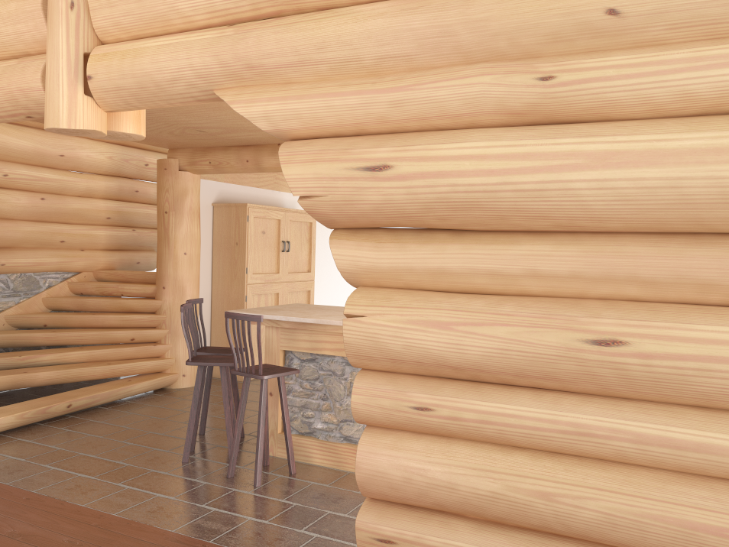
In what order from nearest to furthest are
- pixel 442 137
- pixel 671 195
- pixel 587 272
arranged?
pixel 671 195 < pixel 587 272 < pixel 442 137

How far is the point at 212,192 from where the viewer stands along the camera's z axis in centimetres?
930

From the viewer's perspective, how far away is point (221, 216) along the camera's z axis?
9.25 metres

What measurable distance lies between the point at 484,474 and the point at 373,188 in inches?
60.6

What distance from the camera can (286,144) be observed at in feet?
12.8

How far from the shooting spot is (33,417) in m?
6.52

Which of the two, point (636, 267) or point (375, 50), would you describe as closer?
point (636, 267)

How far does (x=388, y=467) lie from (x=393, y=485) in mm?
98

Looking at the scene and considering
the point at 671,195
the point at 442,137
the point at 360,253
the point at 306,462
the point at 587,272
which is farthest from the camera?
the point at 306,462

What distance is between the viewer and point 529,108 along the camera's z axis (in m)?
3.28

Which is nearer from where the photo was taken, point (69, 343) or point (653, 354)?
point (653, 354)

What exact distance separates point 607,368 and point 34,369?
248 inches

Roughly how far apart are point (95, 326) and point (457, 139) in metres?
6.42

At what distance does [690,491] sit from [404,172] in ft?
6.41

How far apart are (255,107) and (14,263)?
5434 mm

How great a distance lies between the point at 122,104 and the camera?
4557 millimetres

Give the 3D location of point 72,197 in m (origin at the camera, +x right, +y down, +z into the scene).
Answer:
(-3.78, -0.99, 8.75)

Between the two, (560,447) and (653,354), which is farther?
(560,447)

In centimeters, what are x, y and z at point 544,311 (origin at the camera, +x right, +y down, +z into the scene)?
(85, 18, 322)

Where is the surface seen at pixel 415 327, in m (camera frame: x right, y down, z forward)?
(0.26, 0.27, 3.45)

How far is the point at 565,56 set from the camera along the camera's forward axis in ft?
10.6

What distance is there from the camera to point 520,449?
3.34m

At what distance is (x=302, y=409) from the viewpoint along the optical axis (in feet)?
19.3
